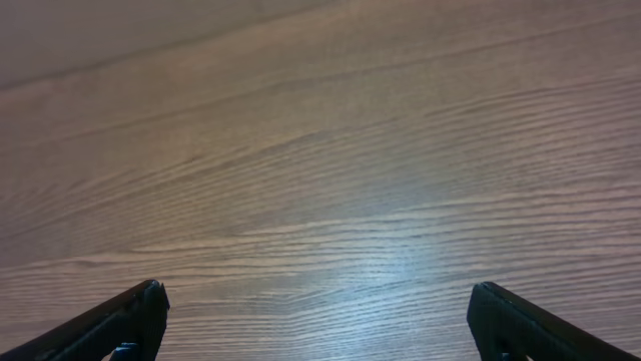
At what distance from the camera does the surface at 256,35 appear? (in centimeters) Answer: Depth: 53.4 centimeters.
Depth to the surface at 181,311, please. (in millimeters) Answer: The surface at 181,311 sits about 343 millimeters away.
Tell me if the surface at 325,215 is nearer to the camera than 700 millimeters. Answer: Yes
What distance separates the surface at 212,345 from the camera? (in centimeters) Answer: I'd estimate 32.0 centimeters.
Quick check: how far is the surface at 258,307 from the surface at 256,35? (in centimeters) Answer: My estimate is 42.2 centimeters.
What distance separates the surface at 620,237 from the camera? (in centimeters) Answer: Somewhere near 28.2 centimeters.
